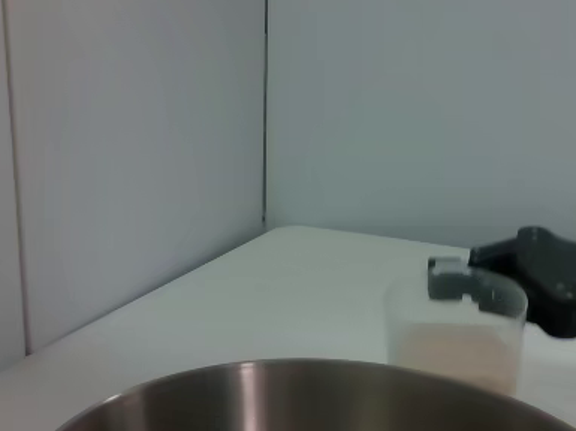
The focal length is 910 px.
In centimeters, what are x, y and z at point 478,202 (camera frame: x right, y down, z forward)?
(19.2, -1.3, 93.6)

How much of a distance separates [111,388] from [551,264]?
0.934ft

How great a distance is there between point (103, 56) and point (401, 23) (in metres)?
0.347

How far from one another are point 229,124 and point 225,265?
141 mm

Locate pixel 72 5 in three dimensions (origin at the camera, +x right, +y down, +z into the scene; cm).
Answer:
(-15.2, -14.8, 64.0)

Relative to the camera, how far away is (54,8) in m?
0.623

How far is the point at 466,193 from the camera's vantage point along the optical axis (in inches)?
36.90

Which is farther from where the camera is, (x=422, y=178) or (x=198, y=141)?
(x=422, y=178)

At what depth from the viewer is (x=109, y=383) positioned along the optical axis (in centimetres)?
59.7

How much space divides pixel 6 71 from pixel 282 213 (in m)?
0.451

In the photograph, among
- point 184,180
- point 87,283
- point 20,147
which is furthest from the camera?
point 184,180

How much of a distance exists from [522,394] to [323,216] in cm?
41.7

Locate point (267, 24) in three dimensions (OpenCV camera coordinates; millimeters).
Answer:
(-22, -196, 941)

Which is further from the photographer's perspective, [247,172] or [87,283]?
[247,172]

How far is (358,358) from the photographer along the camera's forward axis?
2.123 feet

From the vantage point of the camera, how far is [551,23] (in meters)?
0.878

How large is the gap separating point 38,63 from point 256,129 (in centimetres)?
35.6

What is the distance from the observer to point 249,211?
94.8 cm

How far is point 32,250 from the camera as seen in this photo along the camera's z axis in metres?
0.629

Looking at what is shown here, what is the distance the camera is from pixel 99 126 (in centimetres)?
68.4

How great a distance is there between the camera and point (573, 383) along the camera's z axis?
0.614 metres

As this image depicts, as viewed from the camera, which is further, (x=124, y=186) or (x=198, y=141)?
(x=198, y=141)

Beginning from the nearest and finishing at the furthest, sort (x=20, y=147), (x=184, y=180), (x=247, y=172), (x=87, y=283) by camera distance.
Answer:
(x=20, y=147) → (x=87, y=283) → (x=184, y=180) → (x=247, y=172)
